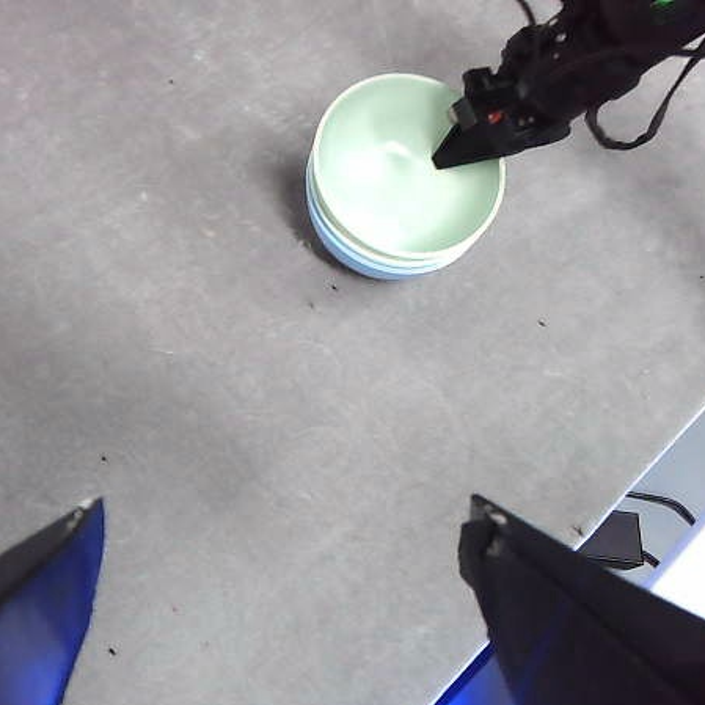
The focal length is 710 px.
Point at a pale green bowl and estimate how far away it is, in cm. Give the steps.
Position in the image: (407, 211)
Edges: (350, 89), (458, 255)
Apparent size = sqrt((458 - 350)^2 + (255 - 89)^2) = 198 px
True size: about 14.7 cm
Depth = focal length * true size / apparent size = 710 * 14.7 / 198 = 52.7 cm
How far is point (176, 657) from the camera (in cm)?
43.7
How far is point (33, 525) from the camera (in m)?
0.459
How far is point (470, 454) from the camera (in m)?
0.516
